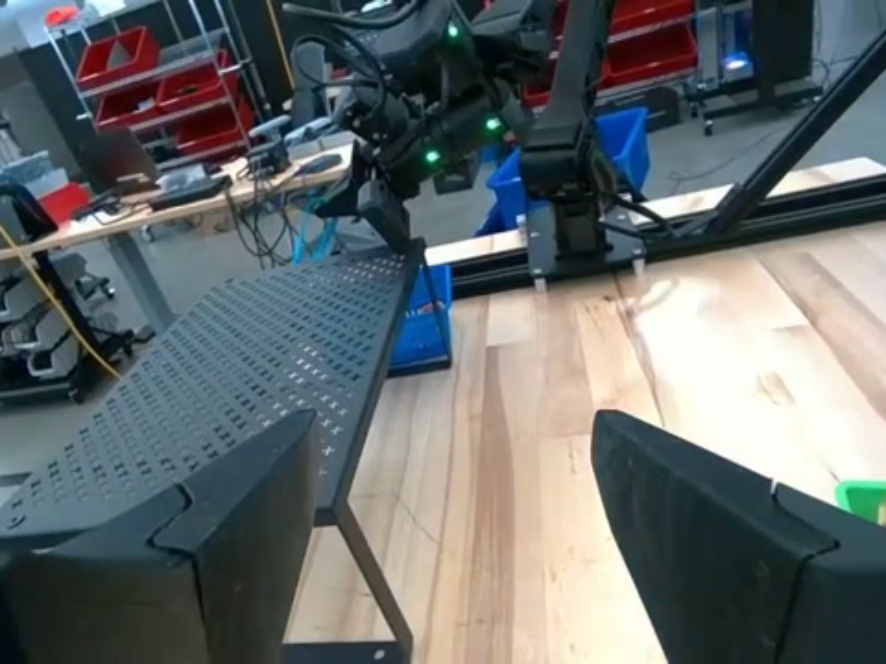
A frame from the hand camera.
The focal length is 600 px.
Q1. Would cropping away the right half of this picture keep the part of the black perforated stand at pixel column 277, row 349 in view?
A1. yes

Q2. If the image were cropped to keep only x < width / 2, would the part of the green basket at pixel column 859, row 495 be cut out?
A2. yes

